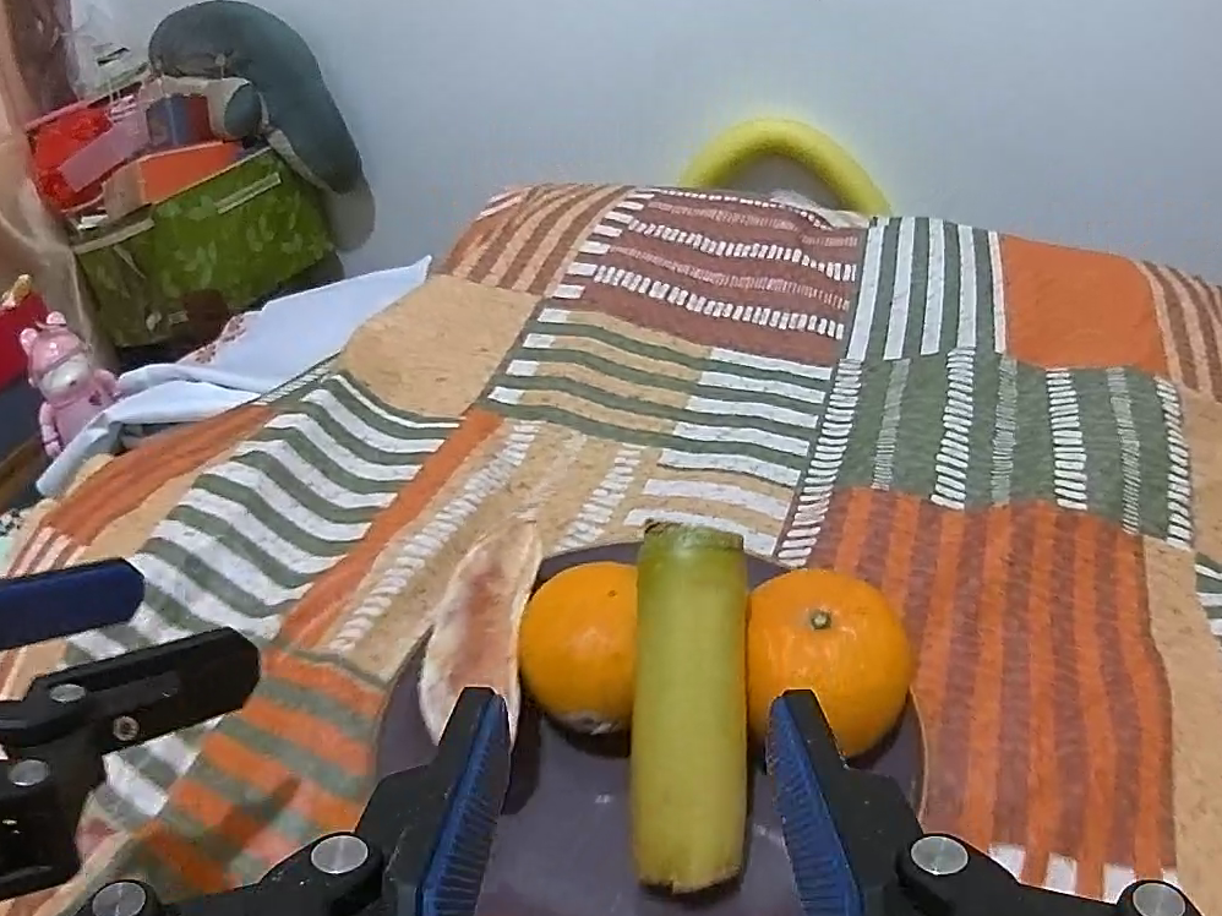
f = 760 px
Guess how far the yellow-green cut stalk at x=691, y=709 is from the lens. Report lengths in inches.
8.4 in
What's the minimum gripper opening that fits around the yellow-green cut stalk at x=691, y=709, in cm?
3.3 cm
